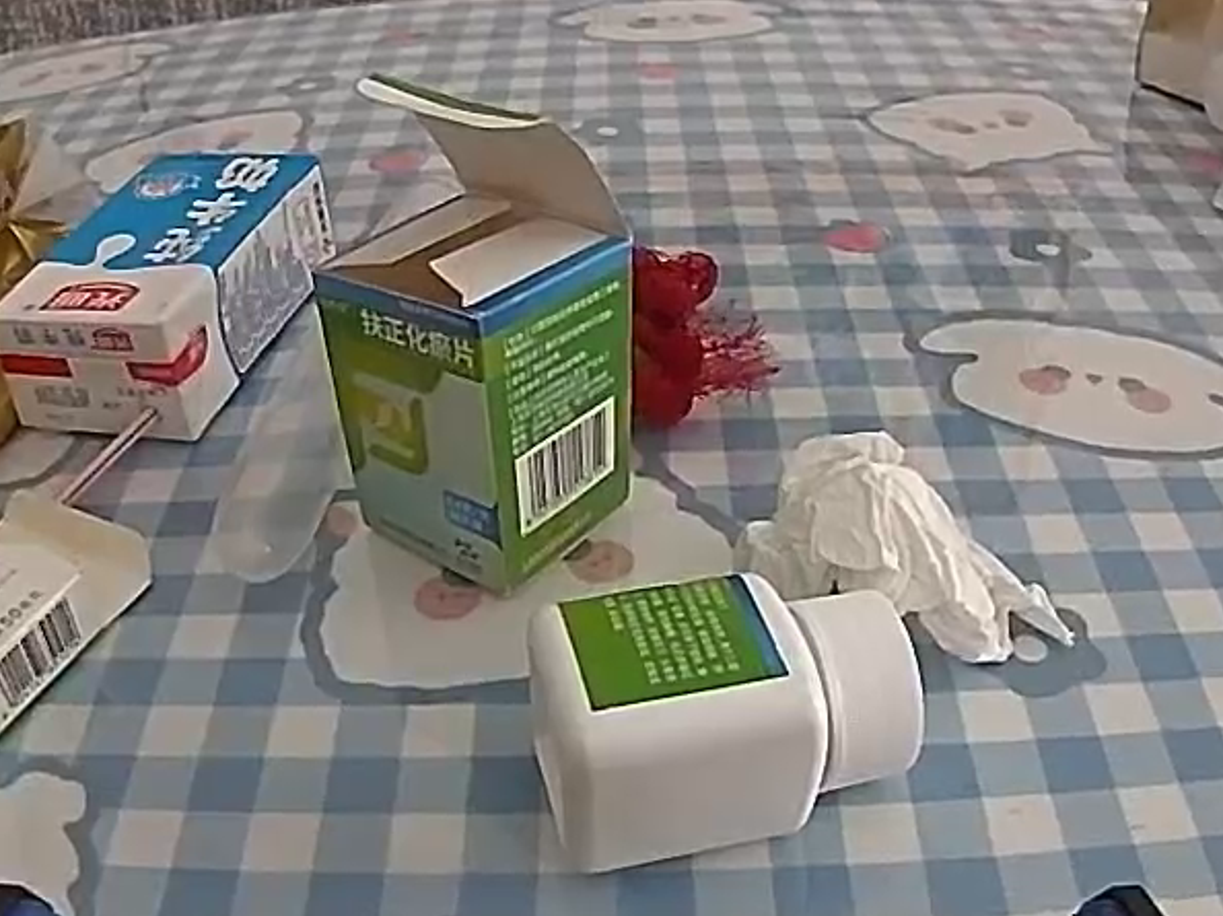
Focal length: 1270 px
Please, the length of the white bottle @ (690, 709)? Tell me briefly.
Physically, the white bottle @ (690, 709) is about 2.8 inches in length.
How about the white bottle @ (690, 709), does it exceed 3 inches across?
no
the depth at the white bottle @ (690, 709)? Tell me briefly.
The z-distance from the camera to the white bottle @ (690, 709) is 8.5 inches.
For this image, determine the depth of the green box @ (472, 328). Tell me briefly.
In this image, the depth of the green box @ (472, 328) is roughly 9.9 inches.
